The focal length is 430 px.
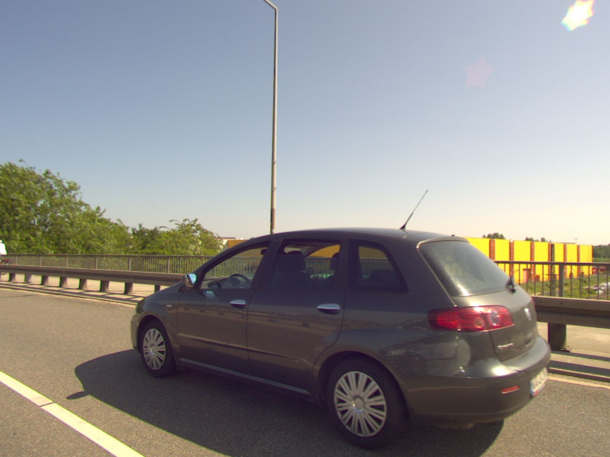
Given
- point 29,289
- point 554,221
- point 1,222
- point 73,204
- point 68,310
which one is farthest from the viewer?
point 73,204

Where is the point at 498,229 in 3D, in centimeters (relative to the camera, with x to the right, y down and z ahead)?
(121, 0, 265)

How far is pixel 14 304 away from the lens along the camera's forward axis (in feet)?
36.5

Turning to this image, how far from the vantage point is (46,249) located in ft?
110

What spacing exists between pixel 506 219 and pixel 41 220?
46.1 m

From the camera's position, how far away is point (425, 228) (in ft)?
9.78

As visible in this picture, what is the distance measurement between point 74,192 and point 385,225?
1547 inches

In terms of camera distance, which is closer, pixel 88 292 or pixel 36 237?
pixel 88 292

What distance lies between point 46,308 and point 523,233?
1104 cm

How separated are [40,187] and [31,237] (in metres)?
4.39

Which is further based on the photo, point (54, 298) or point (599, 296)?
point (54, 298)

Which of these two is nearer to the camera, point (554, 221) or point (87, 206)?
point (554, 221)

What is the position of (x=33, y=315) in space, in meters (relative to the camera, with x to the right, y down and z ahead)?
(-5.85, 1.83, 9.32)

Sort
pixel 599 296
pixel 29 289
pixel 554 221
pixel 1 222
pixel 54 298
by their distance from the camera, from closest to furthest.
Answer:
pixel 599 296 < pixel 554 221 < pixel 54 298 < pixel 29 289 < pixel 1 222

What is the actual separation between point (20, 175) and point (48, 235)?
5710mm

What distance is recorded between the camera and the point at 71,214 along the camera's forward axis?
1409 inches

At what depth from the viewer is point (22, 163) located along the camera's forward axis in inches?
1359

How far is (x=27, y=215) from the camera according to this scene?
33.1 m

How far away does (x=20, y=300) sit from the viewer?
40.2 ft

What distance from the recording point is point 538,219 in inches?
106

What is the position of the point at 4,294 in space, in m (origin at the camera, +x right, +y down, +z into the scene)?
(-9.36, 2.02, 13.48)

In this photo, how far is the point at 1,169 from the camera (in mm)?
39869

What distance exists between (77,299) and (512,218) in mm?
12083
